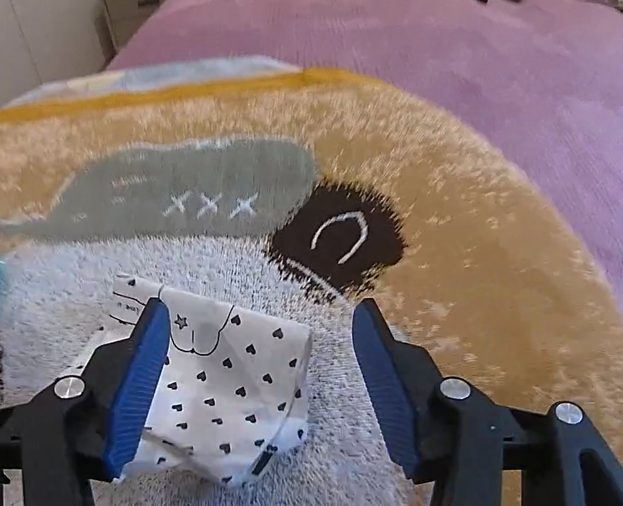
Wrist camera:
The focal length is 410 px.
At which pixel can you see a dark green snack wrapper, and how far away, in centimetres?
This image doesn't seem to have a dark green snack wrapper in it.
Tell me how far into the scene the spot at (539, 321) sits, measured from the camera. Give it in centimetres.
It's about 14.3cm away.
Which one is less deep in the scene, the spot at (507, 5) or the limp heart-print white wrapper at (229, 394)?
The nearer one is the limp heart-print white wrapper at (229, 394).
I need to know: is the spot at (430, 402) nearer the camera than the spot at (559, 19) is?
yep
